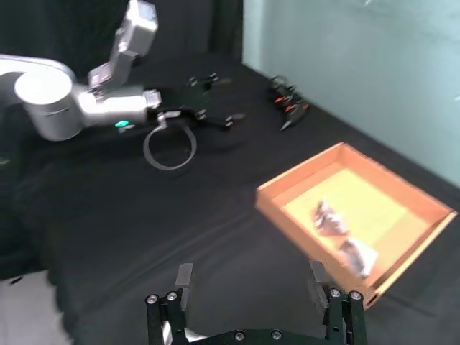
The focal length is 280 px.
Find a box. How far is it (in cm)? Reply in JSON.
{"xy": [387, 213], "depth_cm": 43.8}
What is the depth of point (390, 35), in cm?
73.9
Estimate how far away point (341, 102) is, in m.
0.940
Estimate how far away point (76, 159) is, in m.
0.490
